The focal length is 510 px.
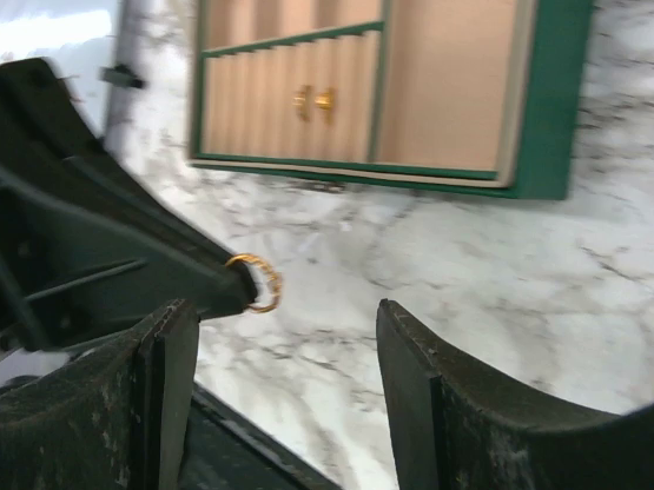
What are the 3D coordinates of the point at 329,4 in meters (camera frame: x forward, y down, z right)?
(0.272, -0.129, 0.001)

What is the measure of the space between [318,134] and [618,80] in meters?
0.139

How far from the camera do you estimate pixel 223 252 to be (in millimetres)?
165

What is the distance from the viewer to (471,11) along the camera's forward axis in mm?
226

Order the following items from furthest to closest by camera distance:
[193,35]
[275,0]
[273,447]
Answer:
1. [273,447]
2. [193,35]
3. [275,0]

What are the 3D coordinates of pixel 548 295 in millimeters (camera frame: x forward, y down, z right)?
(251, 24, 107)

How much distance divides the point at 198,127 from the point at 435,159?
0.173 m

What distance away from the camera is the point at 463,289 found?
28.1cm

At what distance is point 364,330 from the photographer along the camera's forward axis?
328mm

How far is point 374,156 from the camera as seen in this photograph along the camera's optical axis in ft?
0.807

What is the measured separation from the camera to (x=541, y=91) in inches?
7.98

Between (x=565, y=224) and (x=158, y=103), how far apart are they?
0.382 meters

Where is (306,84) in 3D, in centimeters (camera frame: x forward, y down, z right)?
(27.5, -8.6, -1.1)

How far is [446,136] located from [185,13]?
1.028 feet

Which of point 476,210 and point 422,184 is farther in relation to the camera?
point 476,210

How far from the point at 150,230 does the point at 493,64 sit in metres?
0.158

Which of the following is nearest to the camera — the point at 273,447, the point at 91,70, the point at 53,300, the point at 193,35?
the point at 53,300

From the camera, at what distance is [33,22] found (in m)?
0.461

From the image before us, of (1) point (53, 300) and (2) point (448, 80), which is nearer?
(1) point (53, 300)

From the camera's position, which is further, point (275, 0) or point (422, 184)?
point (275, 0)

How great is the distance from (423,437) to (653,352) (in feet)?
0.598

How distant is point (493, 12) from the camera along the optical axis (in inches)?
8.65

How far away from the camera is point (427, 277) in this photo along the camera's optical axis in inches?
11.63
